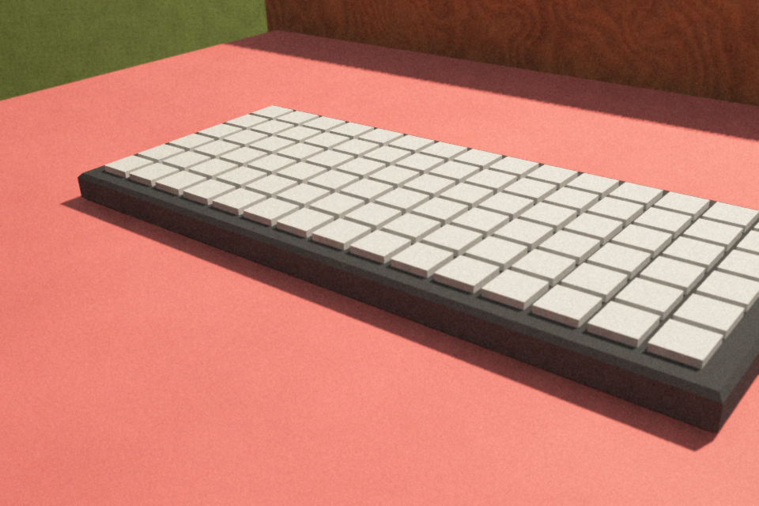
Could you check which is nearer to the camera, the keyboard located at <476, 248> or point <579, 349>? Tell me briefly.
Point <579, 349>, I think.

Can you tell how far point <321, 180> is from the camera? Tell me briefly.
About 371 mm.

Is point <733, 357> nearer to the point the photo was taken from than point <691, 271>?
Yes.

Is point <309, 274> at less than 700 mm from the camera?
Yes.

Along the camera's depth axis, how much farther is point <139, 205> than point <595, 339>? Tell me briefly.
Close to 121 mm.

